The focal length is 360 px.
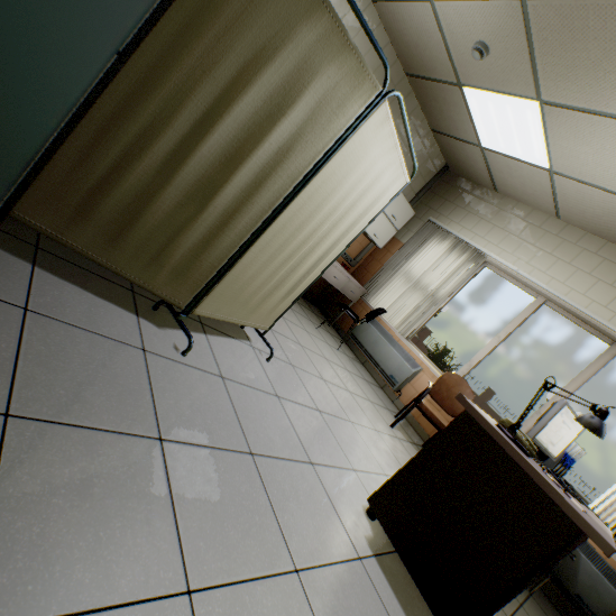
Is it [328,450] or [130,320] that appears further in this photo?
[328,450]

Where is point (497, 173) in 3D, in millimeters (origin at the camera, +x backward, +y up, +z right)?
(-4913, 1885, 2641)

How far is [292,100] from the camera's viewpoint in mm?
1581

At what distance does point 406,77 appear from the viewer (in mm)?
4684

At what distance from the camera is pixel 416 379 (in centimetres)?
503

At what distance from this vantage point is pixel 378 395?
4772mm

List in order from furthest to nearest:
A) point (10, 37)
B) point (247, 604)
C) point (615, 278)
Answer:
point (615, 278), point (247, 604), point (10, 37)

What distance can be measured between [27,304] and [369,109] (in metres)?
1.74

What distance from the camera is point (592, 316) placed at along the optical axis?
13.2 feet

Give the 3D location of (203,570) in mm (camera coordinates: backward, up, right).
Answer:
(-1121, -783, -313)

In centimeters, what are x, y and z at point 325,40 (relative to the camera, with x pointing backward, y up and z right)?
(-151, 117, 8)

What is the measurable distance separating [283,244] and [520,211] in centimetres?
448

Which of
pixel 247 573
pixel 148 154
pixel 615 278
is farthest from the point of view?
pixel 615 278

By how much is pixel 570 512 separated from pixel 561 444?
1.37 meters

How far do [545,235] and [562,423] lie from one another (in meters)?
3.16

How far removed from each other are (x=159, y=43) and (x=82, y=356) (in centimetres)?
123

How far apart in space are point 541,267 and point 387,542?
407cm

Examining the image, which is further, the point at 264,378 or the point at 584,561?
the point at 584,561

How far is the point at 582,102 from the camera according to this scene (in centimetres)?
295

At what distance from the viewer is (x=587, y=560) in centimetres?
336

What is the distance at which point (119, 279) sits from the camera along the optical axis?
6.67 feet

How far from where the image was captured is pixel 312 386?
3106mm

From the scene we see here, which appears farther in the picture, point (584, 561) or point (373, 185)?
point (584, 561)
